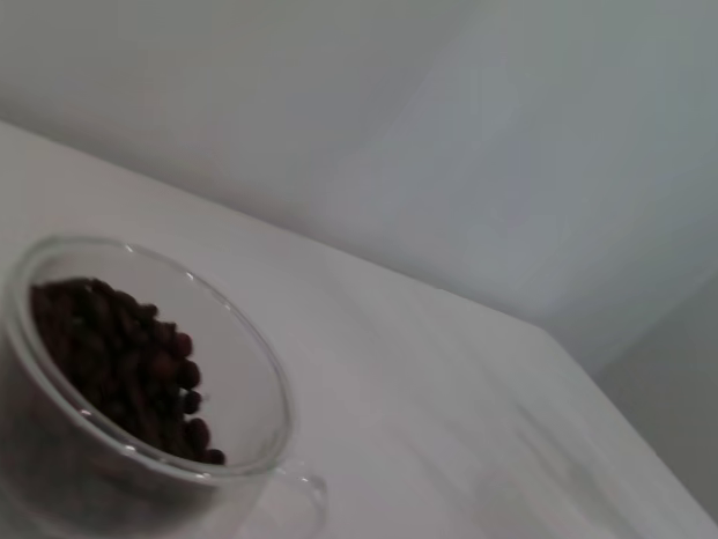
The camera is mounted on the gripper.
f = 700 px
Operator: If you measured straight from point [139, 216] to the beans @ [123, 366] with a ruler, what would you get? Use a full sentence.
Robot: Between point [139, 216] and the beans @ [123, 366], the distance is 22.6 cm.
Operator: Find the distance between point [308, 428] and the camera. Use a full sentence.
Robot: The camera depth at point [308, 428] is 36.2 cm.
Operator: In this picture, how far from the camera is the beans @ [123, 366]? Use a full sentence.
Robot: The distance from the camera to the beans @ [123, 366] is 19.6 cm.
Operator: Looking at this photo, would you say point [526, 282] is nearer to the camera than point [248, 32]?
Robot: nope
Operator: farther from camera: point [316, 59] or point [139, 216]? Use a full sentence.
Robot: Of the two, point [316, 59] and point [139, 216], the farther is point [316, 59].
Operator: Give me the depth of point [89, 110]. Use a full sentence.
Robot: The depth of point [89, 110] is 41.8 cm.
Operator: Work out how far point [142, 64] is from the camera's viewpoint. Use a full sentence.
Robot: The depth of point [142, 64] is 41.4 cm.
